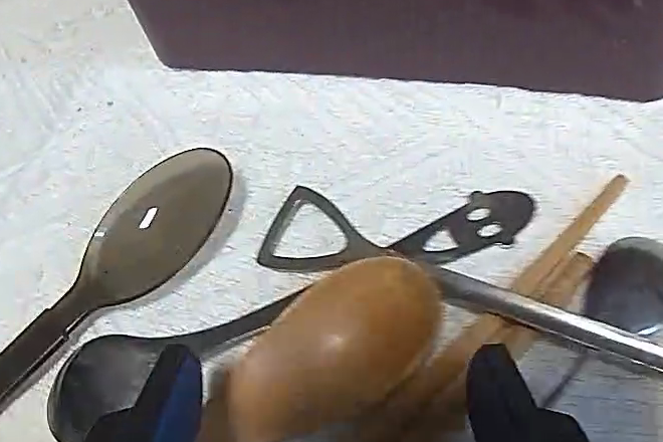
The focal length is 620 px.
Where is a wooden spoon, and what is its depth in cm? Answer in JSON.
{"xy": [362, 328], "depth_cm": 13.0}
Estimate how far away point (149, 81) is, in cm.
20.5
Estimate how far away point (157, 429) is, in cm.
9.2
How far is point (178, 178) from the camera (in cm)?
17.6
